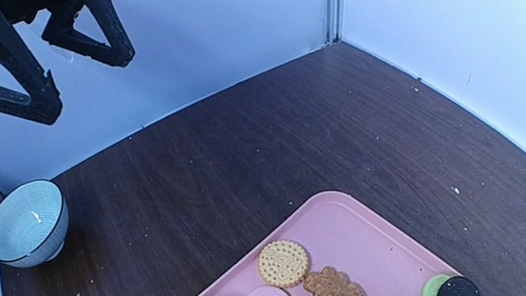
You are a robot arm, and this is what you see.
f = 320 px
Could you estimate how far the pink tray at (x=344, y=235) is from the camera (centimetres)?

31.1 cm

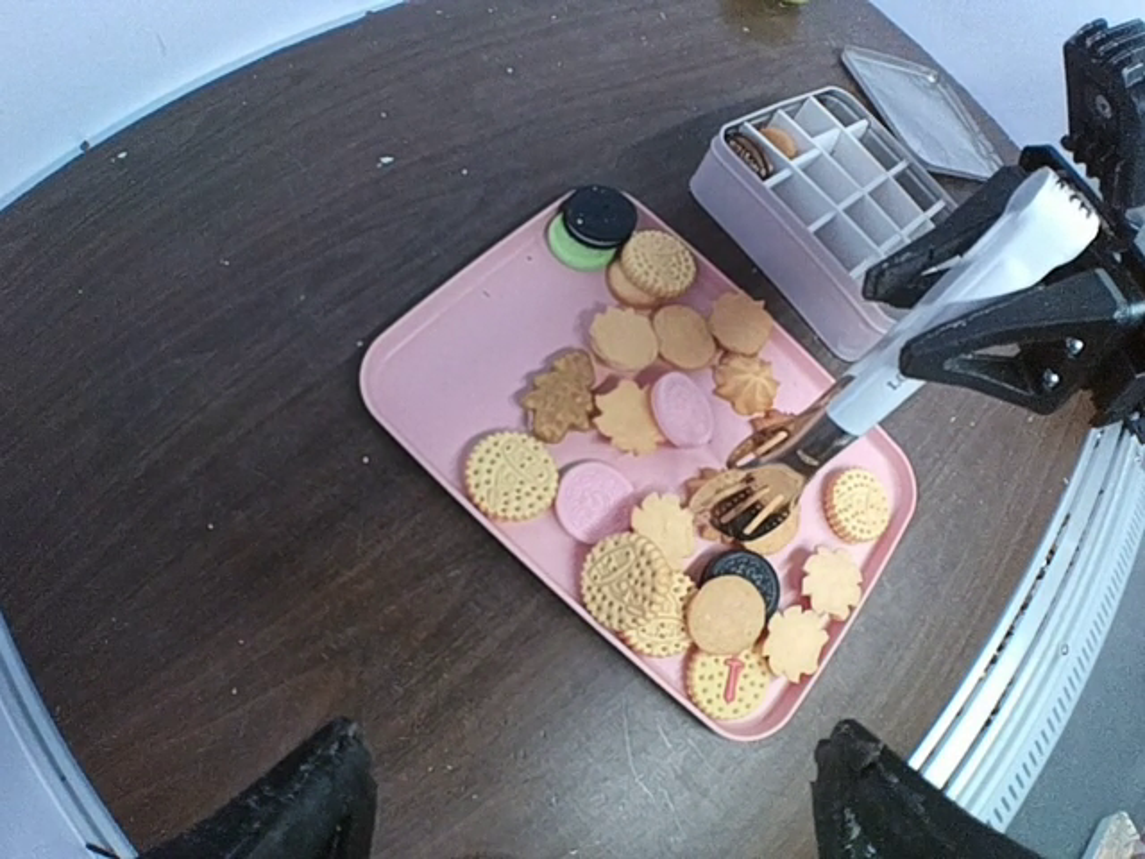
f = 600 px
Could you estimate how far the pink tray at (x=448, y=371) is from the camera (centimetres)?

32.4 cm

